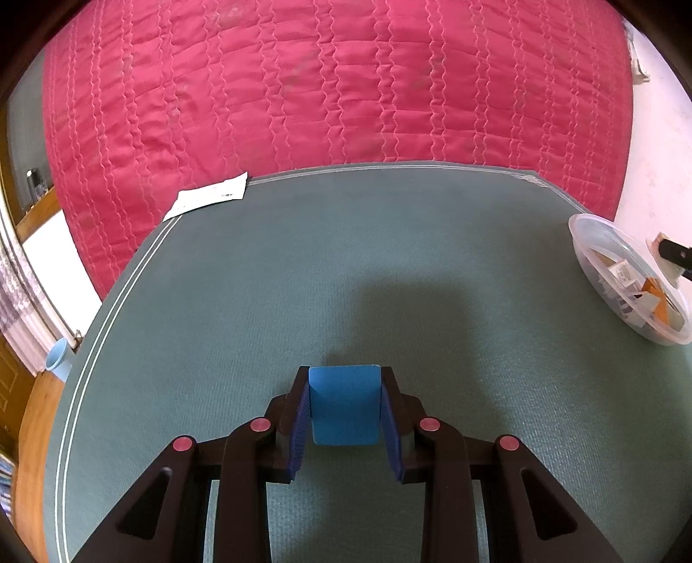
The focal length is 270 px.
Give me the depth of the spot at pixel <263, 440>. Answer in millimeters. Close to 72 mm.
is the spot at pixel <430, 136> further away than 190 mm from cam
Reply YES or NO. YES
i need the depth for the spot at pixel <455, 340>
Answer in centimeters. It's about 16.1 cm away.
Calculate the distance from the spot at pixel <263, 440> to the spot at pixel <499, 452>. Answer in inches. Somewhere around 2.9 in.
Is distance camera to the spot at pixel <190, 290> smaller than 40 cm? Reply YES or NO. YES
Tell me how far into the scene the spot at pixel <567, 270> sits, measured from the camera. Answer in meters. Roughly 0.206 m.
